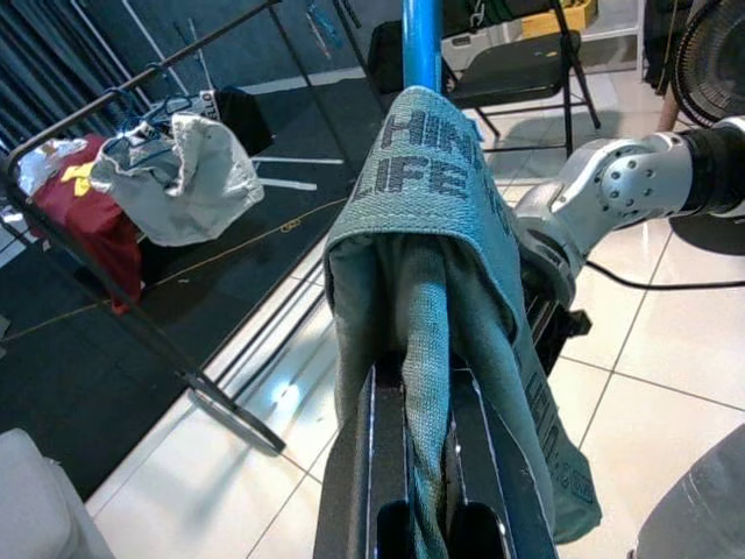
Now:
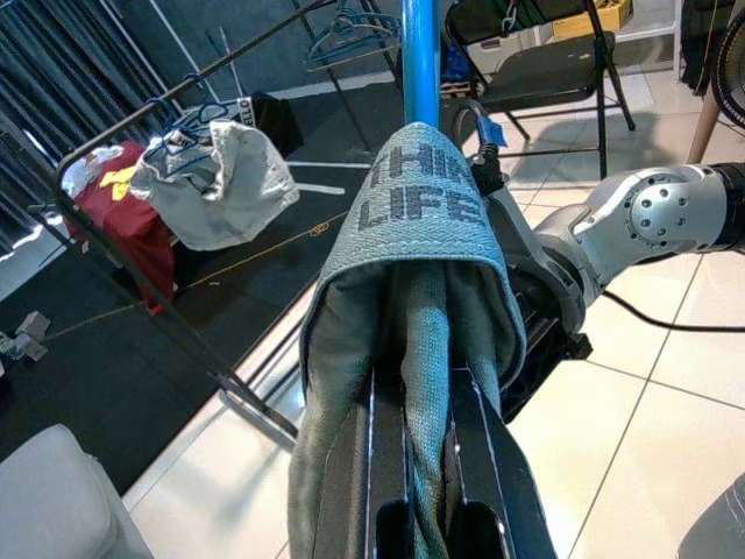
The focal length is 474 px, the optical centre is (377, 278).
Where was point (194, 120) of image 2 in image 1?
[160, 112]
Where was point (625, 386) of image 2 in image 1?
[590, 378]
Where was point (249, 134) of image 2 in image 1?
[213, 129]
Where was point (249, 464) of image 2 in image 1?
[218, 464]
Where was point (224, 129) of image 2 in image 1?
[186, 123]
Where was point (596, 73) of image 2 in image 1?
[563, 71]
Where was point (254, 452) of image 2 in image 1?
[223, 452]
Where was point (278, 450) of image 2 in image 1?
[248, 449]
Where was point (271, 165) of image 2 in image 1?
[236, 162]
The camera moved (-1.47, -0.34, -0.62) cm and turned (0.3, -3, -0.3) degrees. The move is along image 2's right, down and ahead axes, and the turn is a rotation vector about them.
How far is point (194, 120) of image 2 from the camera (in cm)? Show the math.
In image 1: (160, 112)
Lens distortion: small
With the camera's turn undone = (160, 112) rotated by (-0.3, 3, 0.3) degrees = (191, 117)
Parallax in x = 191 - 194 = -3 px, too small to triangulate
Estimated depth ≈ 108.1 cm
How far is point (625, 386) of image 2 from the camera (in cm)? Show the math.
In image 1: (590, 378)
Lens distortion: small
With the camera's turn undone = (590, 378) rotated by (-0.3, 3, 0.3) degrees = (620, 384)
Parallax in x = 620 - 625 = -5 px, too small to triangulate
Estimated depth ≈ 108.6 cm
